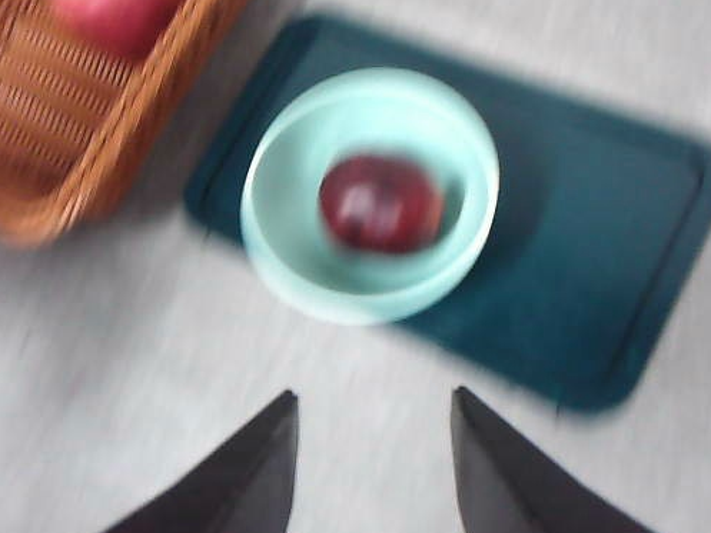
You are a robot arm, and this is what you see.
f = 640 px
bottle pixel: bottle not found
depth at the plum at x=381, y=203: 11.6 inches
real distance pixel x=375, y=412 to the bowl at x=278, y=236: 4.0 inches
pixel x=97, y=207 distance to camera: 14.7 inches
